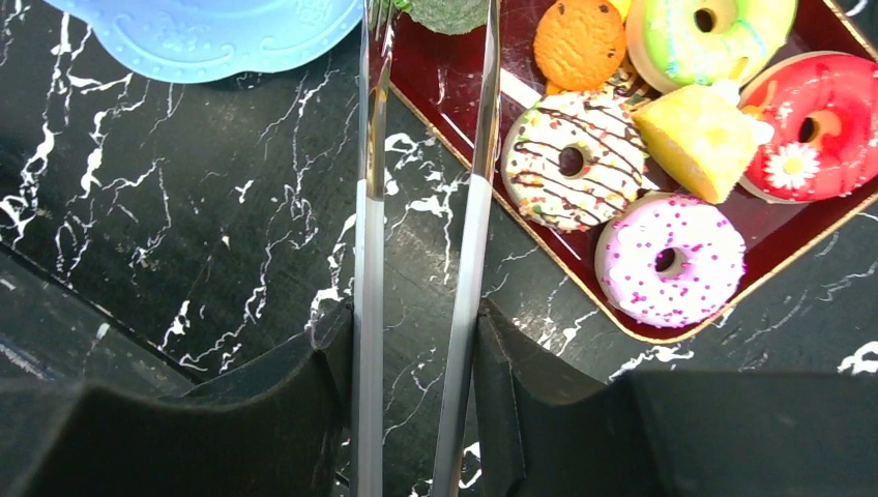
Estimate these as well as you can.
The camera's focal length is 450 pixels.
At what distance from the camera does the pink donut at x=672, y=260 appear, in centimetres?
about 24.2 centimetres
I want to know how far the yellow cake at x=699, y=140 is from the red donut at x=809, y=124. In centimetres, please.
about 8.3 centimetres
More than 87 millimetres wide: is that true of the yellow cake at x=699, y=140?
no
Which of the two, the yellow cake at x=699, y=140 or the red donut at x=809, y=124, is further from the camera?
the red donut
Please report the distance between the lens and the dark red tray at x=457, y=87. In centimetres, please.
about 24.4 centimetres
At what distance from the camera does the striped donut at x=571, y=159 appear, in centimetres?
about 23.7 centimetres
